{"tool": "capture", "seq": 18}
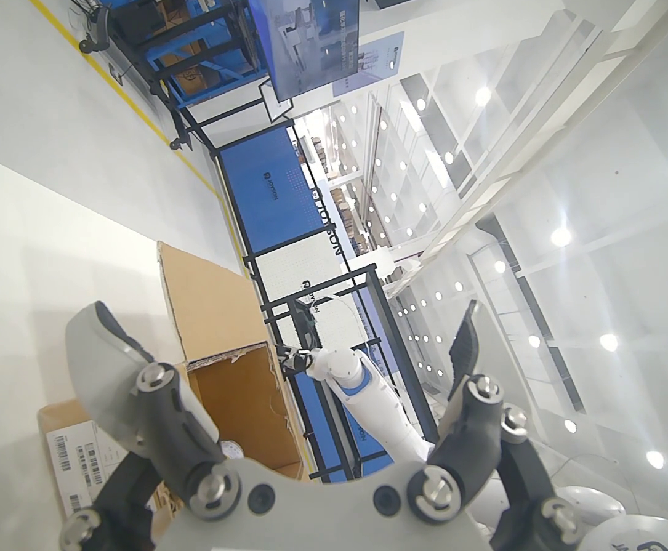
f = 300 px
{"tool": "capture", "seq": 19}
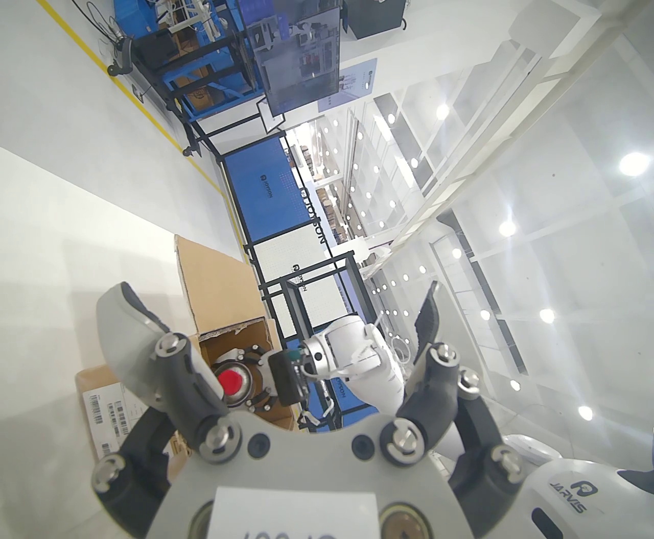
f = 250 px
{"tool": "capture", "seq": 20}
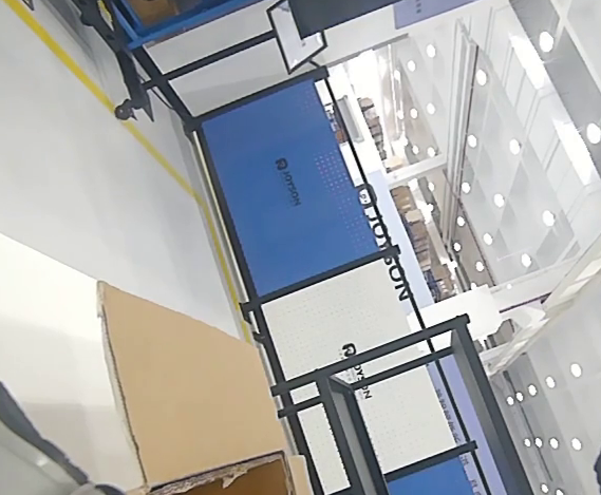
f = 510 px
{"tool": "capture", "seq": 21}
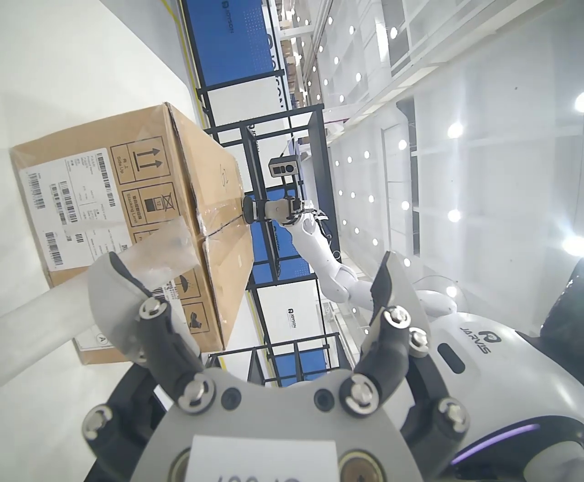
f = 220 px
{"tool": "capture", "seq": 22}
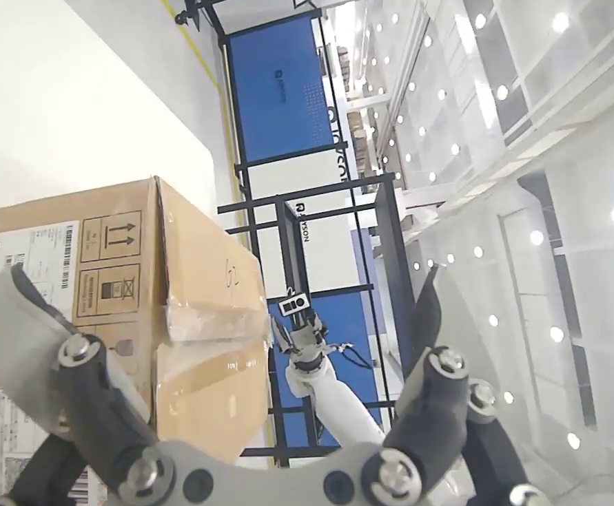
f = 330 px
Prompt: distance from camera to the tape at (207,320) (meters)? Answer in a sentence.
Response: That's 0.27 meters.

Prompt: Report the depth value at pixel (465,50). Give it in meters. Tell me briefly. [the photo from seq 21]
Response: Around 3.42 meters.

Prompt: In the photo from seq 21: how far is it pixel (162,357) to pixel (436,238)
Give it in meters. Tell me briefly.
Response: Approximately 6.00 meters.

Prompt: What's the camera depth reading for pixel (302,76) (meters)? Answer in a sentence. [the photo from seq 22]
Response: The camera is 3.45 meters from pixel (302,76).

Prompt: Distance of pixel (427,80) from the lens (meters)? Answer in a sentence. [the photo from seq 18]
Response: It's 4.34 meters away.

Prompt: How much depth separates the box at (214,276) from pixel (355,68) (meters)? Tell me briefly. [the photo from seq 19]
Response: Approximately 2.79 meters.

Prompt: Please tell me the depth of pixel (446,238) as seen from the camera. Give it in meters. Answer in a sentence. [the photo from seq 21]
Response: The depth is 4.69 meters.

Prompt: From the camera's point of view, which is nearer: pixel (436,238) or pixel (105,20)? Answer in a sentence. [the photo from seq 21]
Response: I'd say pixel (105,20).

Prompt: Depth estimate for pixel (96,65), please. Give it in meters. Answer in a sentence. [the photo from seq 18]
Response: It's roughly 1.80 meters from the lens.

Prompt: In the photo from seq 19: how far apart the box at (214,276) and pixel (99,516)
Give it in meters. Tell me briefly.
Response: Roughly 0.29 meters in a straight line.

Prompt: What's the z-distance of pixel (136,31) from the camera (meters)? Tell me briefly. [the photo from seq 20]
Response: 3.43 meters or so.

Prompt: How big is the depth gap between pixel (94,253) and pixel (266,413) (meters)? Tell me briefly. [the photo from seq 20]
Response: 1.61 meters farther.

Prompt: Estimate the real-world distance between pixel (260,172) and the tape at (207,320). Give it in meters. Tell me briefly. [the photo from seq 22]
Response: About 3.30 meters, straight-line.

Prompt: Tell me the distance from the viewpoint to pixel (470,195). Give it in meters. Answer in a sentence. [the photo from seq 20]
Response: It's roughly 5.67 meters from the lens.

